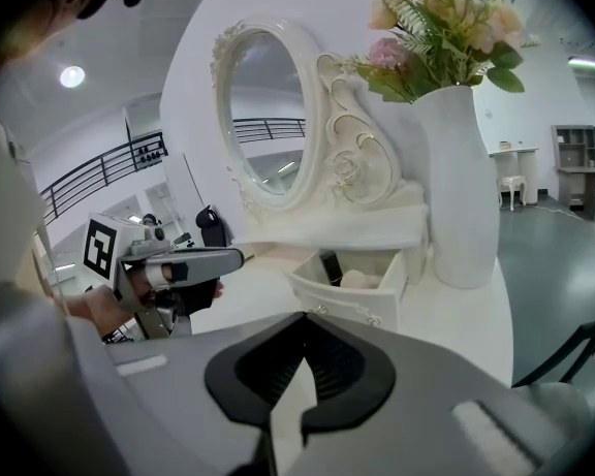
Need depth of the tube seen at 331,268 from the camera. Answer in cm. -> Estimated at 26.8 cm.
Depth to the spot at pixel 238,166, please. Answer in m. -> Estimated at 0.611 m.
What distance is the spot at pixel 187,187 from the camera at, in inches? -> The camera is 59.5 in from the spot at pixel 187,187.
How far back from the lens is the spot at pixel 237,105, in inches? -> Maybe 131.0 in.
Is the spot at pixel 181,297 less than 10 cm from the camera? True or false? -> False.
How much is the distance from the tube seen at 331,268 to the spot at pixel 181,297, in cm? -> About 23.2 cm.
